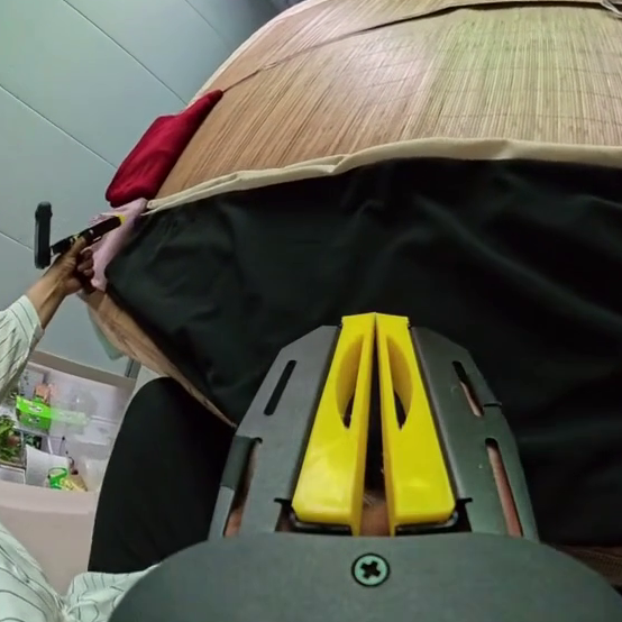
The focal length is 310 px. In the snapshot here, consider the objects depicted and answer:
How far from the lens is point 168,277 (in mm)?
495

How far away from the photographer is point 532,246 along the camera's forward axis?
0.609 feet

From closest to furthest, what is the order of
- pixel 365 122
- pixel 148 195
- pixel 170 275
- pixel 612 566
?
pixel 612 566
pixel 365 122
pixel 170 275
pixel 148 195

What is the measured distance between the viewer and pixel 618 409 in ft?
0.385

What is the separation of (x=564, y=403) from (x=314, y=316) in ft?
0.698

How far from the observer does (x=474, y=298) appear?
205 mm

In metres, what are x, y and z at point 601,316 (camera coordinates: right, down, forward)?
(0.180, 0.000, 0.139)

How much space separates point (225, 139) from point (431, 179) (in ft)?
1.842

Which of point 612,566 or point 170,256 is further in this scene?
point 170,256

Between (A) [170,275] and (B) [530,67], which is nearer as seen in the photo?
(B) [530,67]

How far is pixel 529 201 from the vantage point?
0.194 metres

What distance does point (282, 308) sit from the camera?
1.028 ft

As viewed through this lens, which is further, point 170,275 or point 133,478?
point 170,275

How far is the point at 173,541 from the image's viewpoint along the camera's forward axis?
28.8 centimetres

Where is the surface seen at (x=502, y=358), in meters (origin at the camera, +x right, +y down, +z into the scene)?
(0.127, 0.031, 0.180)

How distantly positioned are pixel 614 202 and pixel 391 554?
260 millimetres

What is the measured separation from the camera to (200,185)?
0.576 metres

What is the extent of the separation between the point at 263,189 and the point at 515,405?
1.327 ft

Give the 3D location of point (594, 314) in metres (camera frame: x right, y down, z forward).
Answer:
(0.177, 0.000, 0.143)

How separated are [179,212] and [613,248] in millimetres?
662

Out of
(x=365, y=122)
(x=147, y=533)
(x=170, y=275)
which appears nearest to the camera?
(x=147, y=533)

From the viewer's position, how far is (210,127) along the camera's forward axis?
77.2 cm

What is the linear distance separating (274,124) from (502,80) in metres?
0.395
